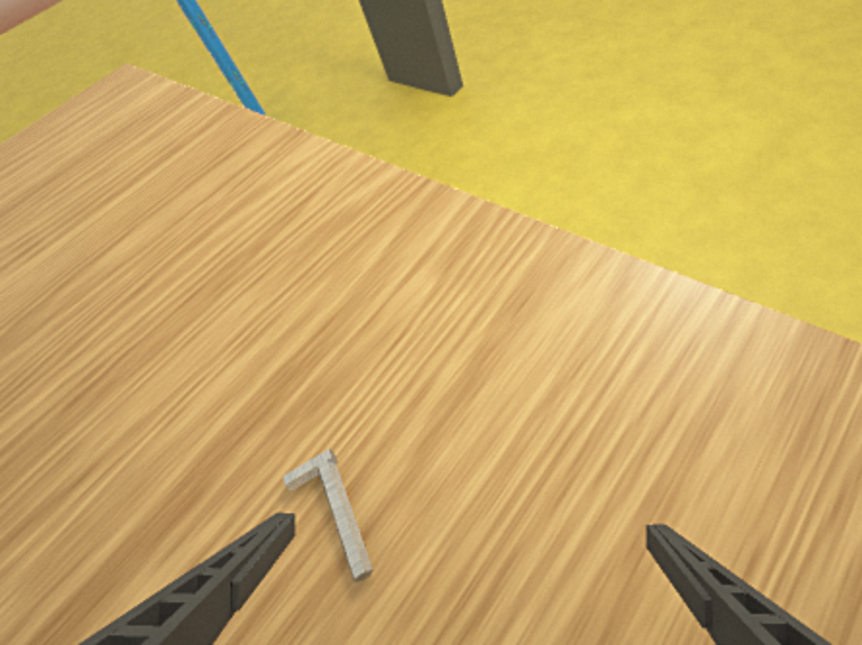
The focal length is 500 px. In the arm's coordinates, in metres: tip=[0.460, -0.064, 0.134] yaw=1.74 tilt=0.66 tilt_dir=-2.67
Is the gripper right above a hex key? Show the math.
Hex key: pixel (336, 508)
Spot straight below the gripper: (494, 556)
Error right in the image ≈ -0.062 m
Error up in the image ≈ 0.016 m
Image right, in the arm's axes = (cos(yaw), sin(yaw)) = (cos(1.74), sin(1.74)) = (-0.168, 0.986)
Image up, in the arm's axes = (-sin(yaw), cos(yaw)) = (-0.986, -0.168)
Move = error right · image right + error up · image up = -0.062 · (-0.168, 0.986) + 0.016 · (-0.986, -0.168) = (-0.005, -0.064) m
Target = tip + move = (0.460, -0.064) + (-0.005, -0.064) = (0.455, -0.128) m
Length of the move = √((-0.005)² + (-0.064)²) = 0.064 m
Lined up (within 0.02 m)? 0.064 ≥ 0.02, so no
